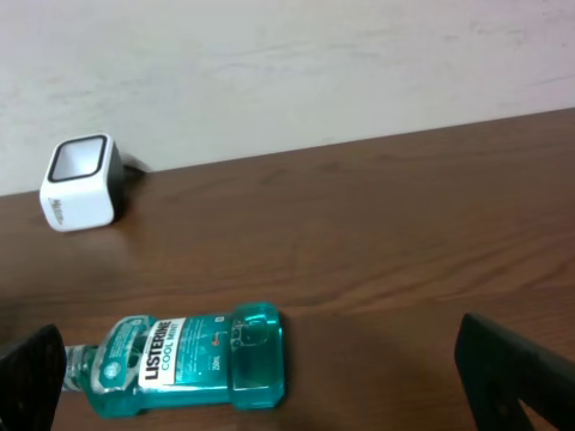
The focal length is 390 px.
Input: Estimate the true distance between the white cube-shaped scanner at 78,183 and point 292,32. Round it.
Output: 13 inches.
Input: i need the depth for point 10,326
Round it.
Output: 14 inches.
Input: For this image, determine the depth of the teal plastic mouthwash bottle at 186,357. Round it.
Output: 10 inches.
